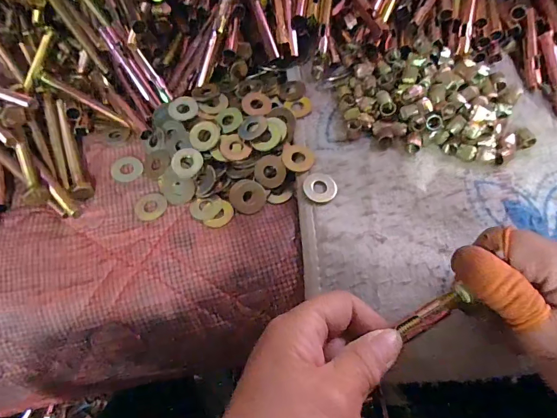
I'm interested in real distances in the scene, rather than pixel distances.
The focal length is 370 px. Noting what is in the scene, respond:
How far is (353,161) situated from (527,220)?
0.126 meters

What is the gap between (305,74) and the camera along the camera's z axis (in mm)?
332

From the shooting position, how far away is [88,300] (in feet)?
0.824

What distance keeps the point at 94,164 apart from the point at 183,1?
0.513 ft

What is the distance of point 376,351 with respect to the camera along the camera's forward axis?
18.6 centimetres

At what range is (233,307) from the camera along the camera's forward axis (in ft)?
0.835

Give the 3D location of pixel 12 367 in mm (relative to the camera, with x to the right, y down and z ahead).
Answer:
(-186, 111, 258)

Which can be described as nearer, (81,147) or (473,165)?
(473,165)

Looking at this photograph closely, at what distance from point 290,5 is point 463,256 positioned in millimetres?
269

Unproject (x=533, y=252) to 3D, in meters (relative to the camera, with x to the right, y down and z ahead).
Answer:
(0.128, 0.022, 0.185)

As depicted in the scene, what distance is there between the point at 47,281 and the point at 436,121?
30.4 centimetres

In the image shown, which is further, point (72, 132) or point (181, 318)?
point (72, 132)

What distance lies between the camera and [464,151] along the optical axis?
27.7 centimetres

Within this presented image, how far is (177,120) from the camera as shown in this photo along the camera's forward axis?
0.993 feet

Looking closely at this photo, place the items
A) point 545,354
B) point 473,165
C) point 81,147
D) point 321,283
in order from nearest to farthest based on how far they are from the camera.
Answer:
point 545,354, point 321,283, point 473,165, point 81,147

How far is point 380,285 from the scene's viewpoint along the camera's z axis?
241 mm

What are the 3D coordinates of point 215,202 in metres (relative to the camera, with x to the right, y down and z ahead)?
(-0.048, -0.005, 0.282)

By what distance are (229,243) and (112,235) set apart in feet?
0.286

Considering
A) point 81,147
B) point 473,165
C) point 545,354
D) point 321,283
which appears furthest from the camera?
point 81,147

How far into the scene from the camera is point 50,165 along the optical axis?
0.977ft

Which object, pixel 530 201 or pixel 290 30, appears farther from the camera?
pixel 290 30

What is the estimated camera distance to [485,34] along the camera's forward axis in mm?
321

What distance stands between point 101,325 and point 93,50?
0.778 ft
